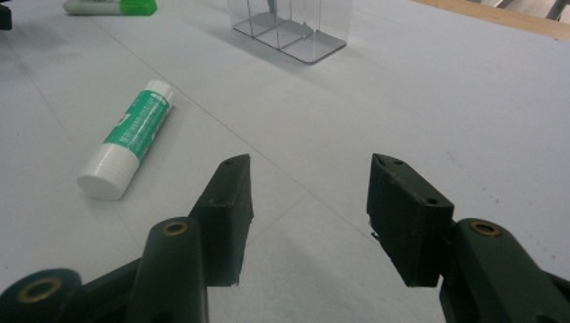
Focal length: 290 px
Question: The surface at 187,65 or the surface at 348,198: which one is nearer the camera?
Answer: Looks like the surface at 348,198.

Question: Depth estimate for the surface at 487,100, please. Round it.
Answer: About 23 centimetres.

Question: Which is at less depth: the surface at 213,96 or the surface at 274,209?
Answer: Looks like the surface at 274,209.

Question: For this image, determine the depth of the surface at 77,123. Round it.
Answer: Close to 24 centimetres.

